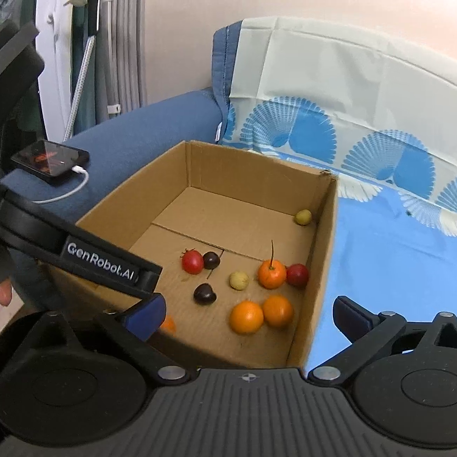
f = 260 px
distance from the orange fruit near (245, 318) to the red fruit near (298, 273)? No need to be exact.
10 centimetres
Which one is more in the foreground, the orange fruit near (245, 318) or the red fruit near (298, 273)?
the orange fruit
Looking at the picture, what's the actual width of the orange fruit near (245, 318)? No need to be exact.
4 centimetres
